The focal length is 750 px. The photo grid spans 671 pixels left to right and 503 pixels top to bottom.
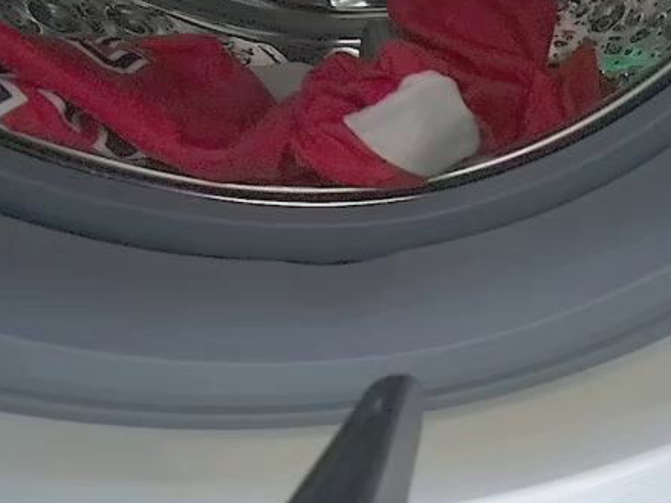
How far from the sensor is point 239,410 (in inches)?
7.91

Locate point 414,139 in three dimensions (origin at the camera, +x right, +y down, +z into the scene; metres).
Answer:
(0.023, -0.032, 0.219)

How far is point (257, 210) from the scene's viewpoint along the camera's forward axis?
21.7cm

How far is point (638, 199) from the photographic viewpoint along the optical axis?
0.184m

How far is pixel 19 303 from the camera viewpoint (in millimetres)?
194

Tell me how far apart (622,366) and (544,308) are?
3.0cm

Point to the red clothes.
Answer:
[216, 101]

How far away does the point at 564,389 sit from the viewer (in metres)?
0.198

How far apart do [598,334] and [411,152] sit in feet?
0.249

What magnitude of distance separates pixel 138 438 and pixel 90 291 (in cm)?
4.3

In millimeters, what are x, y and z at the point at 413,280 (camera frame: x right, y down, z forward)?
(20, 7, 202)

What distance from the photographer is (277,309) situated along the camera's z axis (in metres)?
0.200

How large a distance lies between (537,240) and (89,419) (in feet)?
0.390

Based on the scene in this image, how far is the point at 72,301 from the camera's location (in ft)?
0.646

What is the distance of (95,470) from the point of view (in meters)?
0.225
